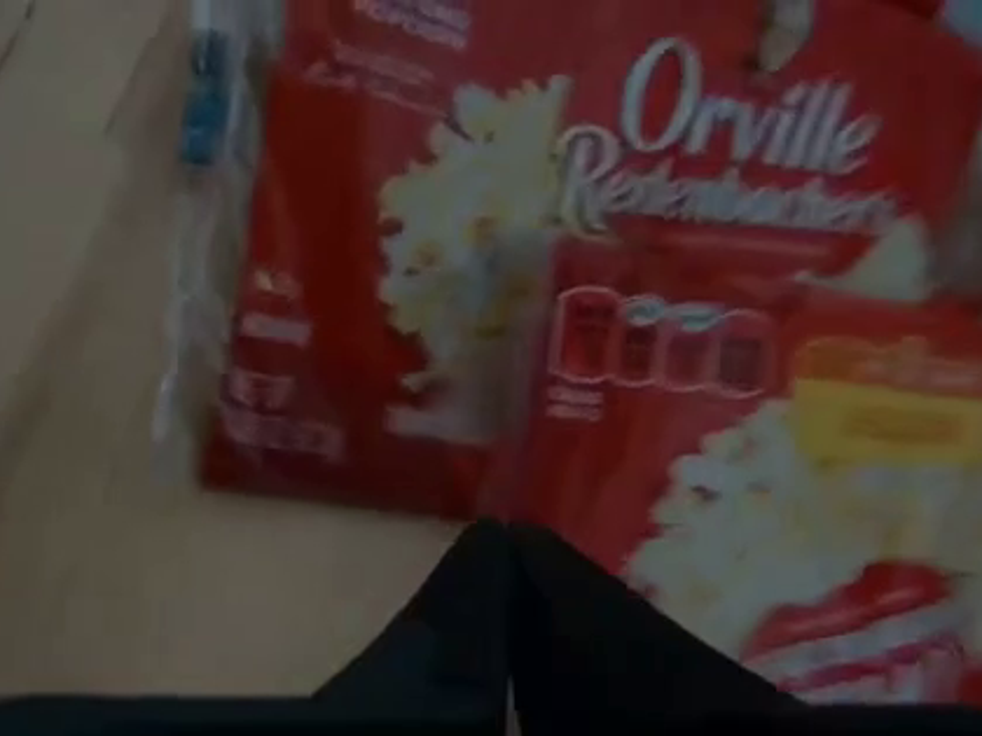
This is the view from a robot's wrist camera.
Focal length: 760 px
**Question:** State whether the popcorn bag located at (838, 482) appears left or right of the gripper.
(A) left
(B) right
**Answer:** B

